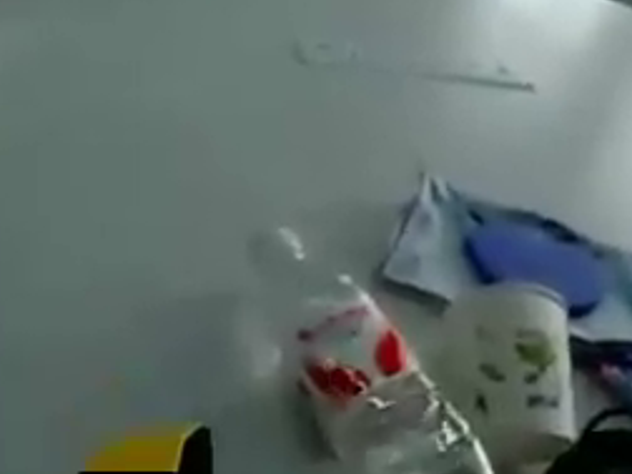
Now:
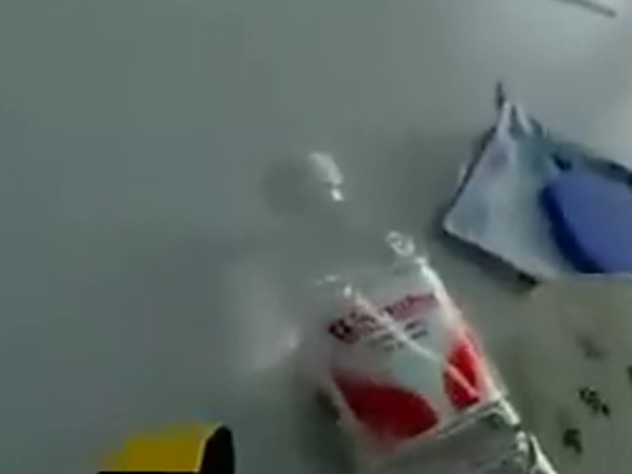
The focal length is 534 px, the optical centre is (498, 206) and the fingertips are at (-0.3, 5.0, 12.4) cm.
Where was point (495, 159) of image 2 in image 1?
[421, 220]
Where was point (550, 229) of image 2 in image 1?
[472, 268]
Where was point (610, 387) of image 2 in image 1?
[503, 361]
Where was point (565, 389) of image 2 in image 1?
[472, 368]
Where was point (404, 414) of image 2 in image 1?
[349, 387]
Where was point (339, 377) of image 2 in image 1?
[310, 372]
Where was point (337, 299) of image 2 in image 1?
[300, 315]
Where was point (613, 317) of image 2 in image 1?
[499, 311]
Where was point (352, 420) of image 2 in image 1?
[322, 401]
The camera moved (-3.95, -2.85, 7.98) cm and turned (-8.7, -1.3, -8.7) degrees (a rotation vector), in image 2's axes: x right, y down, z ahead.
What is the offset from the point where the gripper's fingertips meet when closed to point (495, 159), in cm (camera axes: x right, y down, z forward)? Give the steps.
Same point in image 1: (421, 220)
Lens distortion: small
With the camera's turn undone = (421, 220) rotated by (8.7, 1.3, 8.7) degrees = (438, 128)
Shift in x = 438 - 495 = -57 px
Pixels from centre = 438 - 498 = -60 px
Depth = (focal length * move right - pixels from centre * move ahead) / shift = (534 * (-3.95) - (-60) * 7.98) / (-57) = (-2109.3 - (-478.8)) / (-57) = -1630.5 / (-57) = 28.6 cm
Right of the camera = (x - centre x) * depth / focal length = (495 - 498) * 28.6 / 534 = -0.2 cm
Down from the camera = (y - centre y) * depth / focal length = (159 - 206) * 28.6 / 534 = -2.5 cm
Offset = (right, down, depth) - fingertips = (-0.2, -2.5, 28.6) - (-0.3, 5.0, 12.4) = (0.1, -7.5, 16.2) cm
If I closed now, would that point be between the fingertips? no
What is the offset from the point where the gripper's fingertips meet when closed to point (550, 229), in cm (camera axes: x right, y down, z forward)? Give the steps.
Same point in image 1: (472, 268)
Lens distortion: small
With the camera's turn undone = (472, 268) rotated by (8.7, 1.3, 8.7) degrees = (481, 183)
Shift in x = 481 - 550 = -69 px
Pixels from centre = 481 - 498 = -17 px
Depth = (focal length * move right - pixels from centre * move ahead) / shift = (534 * (-3.95) - (-17) * 7.98) / (-69) = (-2109.3 - (-135.66)) / (-69) = -1973.64 / (-69) = 28.6 cm
Right of the camera = (x - centre x) * depth / focal length = (550 - 498) * 28.6 / 534 = 2.8 cm
Down from the camera = (y - centre y) * depth / focal length = (229 - 206) * 28.6 / 534 = 1.2 cm
Offset = (right, down, depth) - fingertips = (2.8, 1.2, 28.6) - (-0.3, 5.0, 12.4) = (3.1, -3.8, 16.2) cm
If I closed now, would that point be between the fingertips? no
